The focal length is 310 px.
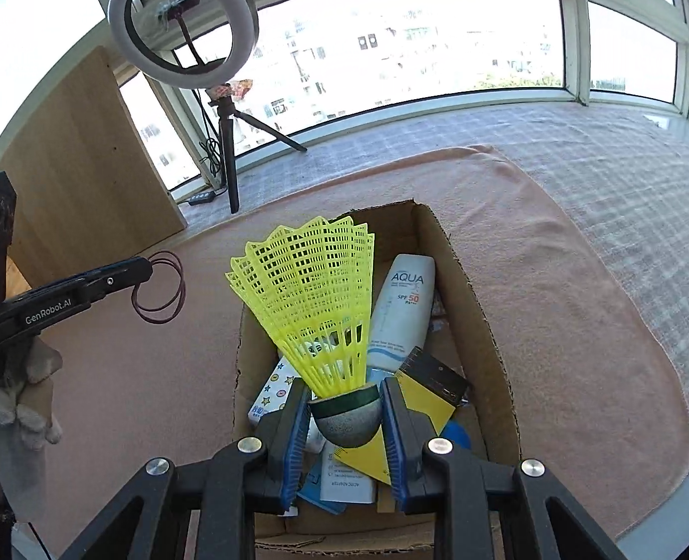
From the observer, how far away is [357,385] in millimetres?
106

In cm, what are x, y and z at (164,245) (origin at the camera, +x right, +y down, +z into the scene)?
(-33.6, -7.2, 50.7)

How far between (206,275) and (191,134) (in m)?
0.310

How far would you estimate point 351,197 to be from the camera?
0.418 meters

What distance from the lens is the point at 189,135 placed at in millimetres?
487

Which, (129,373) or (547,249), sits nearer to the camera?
(547,249)

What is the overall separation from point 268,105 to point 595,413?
697 millimetres

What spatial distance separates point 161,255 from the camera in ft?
1.580

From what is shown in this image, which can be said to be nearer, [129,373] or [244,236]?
[129,373]

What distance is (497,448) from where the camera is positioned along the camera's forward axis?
15.5 cm

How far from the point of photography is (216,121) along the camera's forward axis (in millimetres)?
522

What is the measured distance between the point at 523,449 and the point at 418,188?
0.331 metres

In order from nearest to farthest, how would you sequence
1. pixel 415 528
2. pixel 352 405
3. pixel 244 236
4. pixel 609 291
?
pixel 352 405
pixel 415 528
pixel 609 291
pixel 244 236

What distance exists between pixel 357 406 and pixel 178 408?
0.877ft

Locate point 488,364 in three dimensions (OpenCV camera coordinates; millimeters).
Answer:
(91, 52, 175)

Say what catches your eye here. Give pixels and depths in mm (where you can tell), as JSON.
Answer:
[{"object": "white AQUA sunscreen tube", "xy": [405, 305], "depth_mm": 239}, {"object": "cardboard box", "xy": [461, 303], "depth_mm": 216}, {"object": "rubber bands", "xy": [162, 288]}, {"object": "wooden board", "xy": [87, 170]}, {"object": "yellow plastic shuttlecock", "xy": [315, 290], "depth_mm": 111}]

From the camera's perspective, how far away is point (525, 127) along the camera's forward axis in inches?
18.13

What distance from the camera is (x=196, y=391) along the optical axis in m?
0.281
